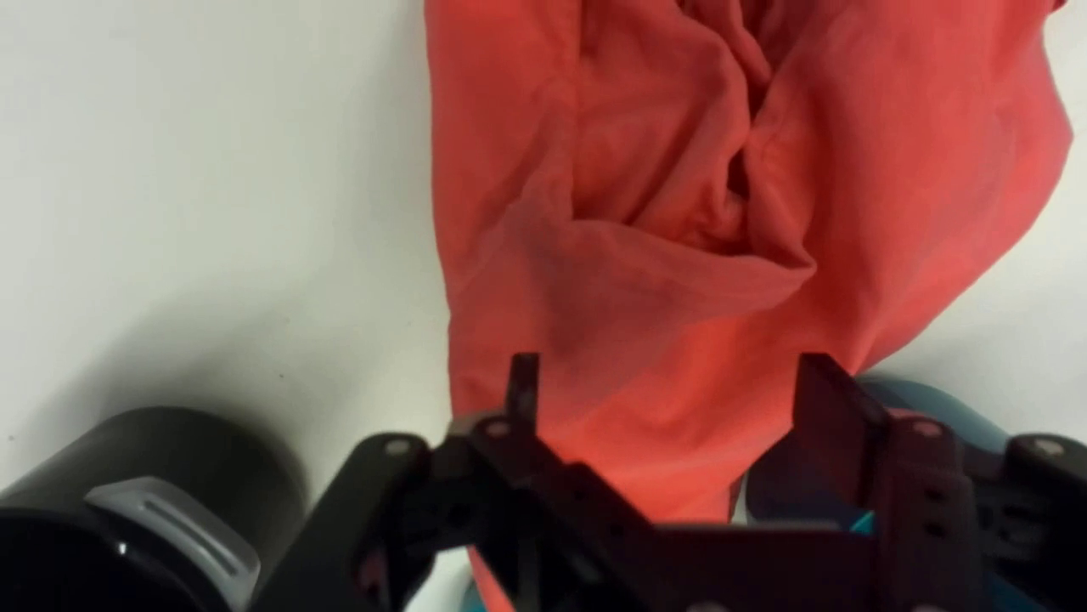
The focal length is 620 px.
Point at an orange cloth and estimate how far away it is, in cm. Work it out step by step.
Position in the image: (741, 172)
Opposite edges: (441, 260), (995, 260)
Size in pixels = 995 - 441 = 554 px
Actual size ≈ 18.1 cm
Distance = focal length · actual size / size in pixels = 620 · 18.1 / 554 = 20.3 cm
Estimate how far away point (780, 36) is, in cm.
18.5
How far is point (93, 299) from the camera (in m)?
0.261
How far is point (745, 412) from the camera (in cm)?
19.9
